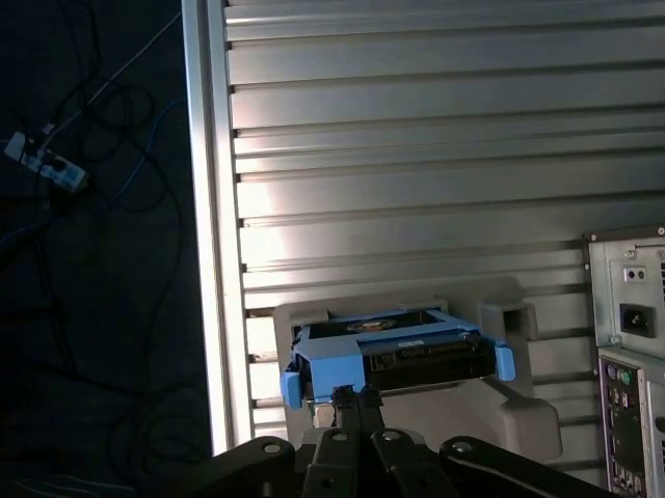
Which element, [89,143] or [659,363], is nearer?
[659,363]

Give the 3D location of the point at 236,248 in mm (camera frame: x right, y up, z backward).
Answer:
(-84, 5, -359)

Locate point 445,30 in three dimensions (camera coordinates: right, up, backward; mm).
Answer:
(102, 202, -367)

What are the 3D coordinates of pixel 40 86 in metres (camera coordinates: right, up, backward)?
(-0.832, 0.478, -1.157)

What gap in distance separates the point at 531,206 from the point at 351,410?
29.8 centimetres

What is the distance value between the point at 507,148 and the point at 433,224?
0.315ft

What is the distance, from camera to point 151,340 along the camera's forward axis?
115.9 cm

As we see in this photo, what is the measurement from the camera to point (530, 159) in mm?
367

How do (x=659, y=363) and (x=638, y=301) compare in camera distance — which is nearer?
(x=659, y=363)

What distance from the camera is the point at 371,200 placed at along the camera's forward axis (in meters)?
0.363

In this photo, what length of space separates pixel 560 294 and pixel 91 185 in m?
1.212

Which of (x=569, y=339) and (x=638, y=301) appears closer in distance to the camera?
(x=638, y=301)

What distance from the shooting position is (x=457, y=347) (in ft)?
0.689

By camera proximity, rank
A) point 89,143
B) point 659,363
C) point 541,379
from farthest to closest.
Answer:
1. point 89,143
2. point 541,379
3. point 659,363

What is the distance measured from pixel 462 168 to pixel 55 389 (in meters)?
1.271

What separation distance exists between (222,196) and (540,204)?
11.16 inches

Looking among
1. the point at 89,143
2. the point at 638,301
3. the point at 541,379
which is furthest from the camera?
the point at 89,143

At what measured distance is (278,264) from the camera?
14.21 inches

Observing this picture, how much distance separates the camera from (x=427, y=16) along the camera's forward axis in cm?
36.7

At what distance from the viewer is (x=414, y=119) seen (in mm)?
365

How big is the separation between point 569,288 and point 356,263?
19.3 centimetres

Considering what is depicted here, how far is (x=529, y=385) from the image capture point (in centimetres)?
36.0

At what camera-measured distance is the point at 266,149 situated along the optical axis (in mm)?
363
